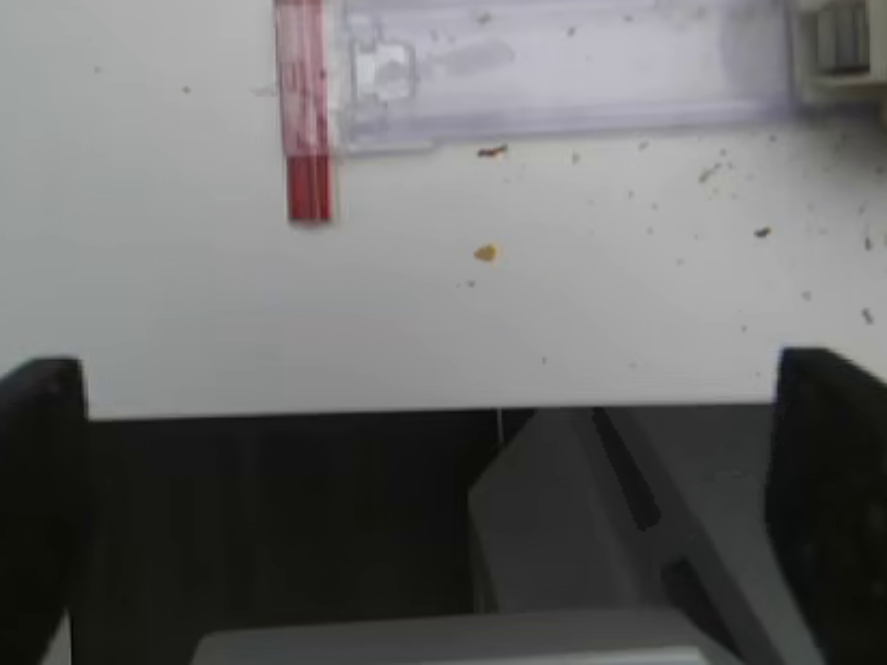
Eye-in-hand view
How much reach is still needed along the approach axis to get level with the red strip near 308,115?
Around 0.141 meters
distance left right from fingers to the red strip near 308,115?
0.028 meters to the left
